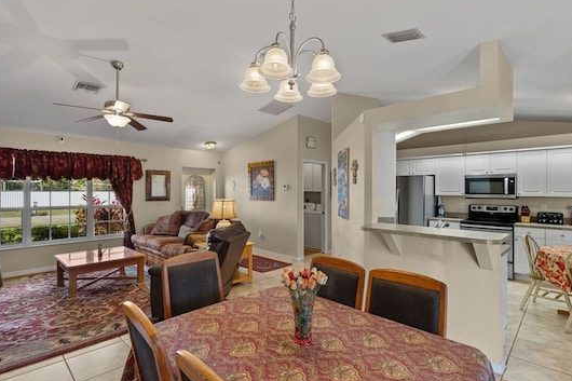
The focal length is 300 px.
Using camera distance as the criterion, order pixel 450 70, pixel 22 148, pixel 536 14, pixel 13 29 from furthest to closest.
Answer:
pixel 22 148 > pixel 450 70 > pixel 13 29 > pixel 536 14

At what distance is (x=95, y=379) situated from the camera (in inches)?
87.1

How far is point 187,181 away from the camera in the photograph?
24.5 ft

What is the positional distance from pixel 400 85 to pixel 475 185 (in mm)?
2565

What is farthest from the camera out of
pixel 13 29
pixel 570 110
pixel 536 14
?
pixel 570 110

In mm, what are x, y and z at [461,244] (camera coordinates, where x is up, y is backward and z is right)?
(-470, -2565, 1516)

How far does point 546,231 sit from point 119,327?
5.77 m

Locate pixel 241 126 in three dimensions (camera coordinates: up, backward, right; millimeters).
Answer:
(1254, -5956, -887)

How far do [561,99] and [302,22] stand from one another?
11.0 ft

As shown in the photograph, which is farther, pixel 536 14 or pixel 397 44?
pixel 397 44

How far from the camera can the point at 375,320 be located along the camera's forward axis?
1577 millimetres

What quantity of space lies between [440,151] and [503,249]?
3.39m

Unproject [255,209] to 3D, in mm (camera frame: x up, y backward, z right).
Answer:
(-444, -6674, -687)

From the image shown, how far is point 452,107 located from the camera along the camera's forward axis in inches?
109

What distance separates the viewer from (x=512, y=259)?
4623mm

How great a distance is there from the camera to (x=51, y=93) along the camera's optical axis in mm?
3807

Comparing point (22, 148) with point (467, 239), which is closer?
point (467, 239)

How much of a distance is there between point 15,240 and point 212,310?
206 inches

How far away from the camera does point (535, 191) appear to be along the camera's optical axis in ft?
15.1

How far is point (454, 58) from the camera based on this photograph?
2.90 meters

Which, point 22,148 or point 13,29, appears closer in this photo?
point 13,29

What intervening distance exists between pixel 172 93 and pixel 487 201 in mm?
5441

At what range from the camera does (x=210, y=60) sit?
11.2ft
